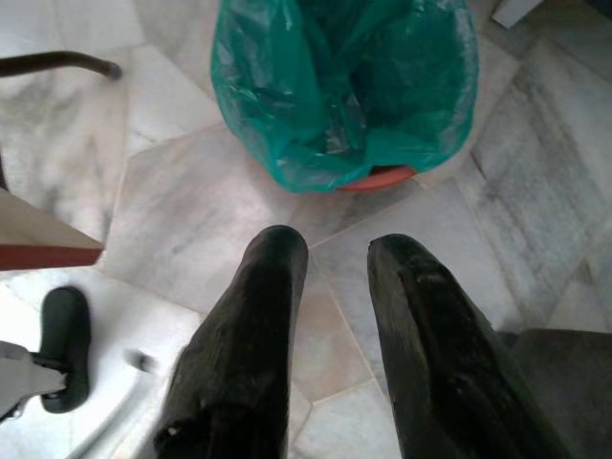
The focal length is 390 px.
**Find the bin. Give the pixel, then the depth in cm.**
x=343, y=86, 60 centimetres

**what is distance of the point at x=43, y=119 to the camera**
63 centimetres

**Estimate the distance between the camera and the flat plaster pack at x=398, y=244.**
No flat plaster pack in view, so I can't say.

